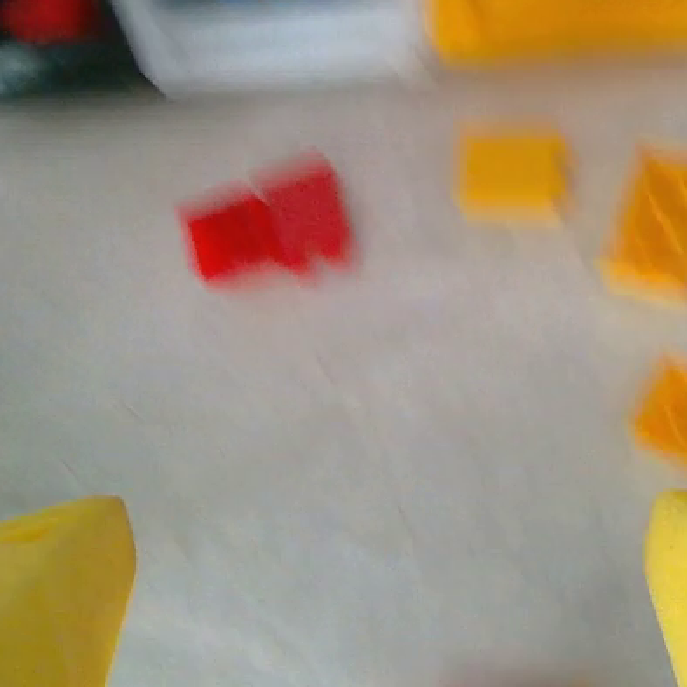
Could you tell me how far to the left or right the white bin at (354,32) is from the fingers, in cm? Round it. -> Looks like 1 centimetre to the left.
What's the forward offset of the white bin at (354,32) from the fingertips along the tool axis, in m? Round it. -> Close to 0.21 metres.
